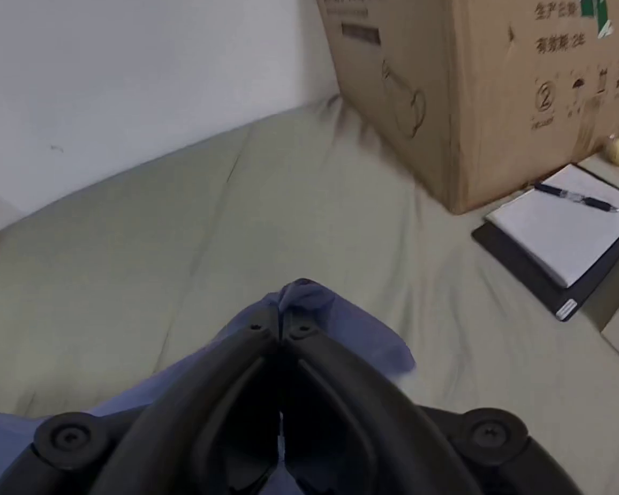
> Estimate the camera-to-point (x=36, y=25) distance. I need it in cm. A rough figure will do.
46
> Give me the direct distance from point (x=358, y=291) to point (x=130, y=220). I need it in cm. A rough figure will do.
51
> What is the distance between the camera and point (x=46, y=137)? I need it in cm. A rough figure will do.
70
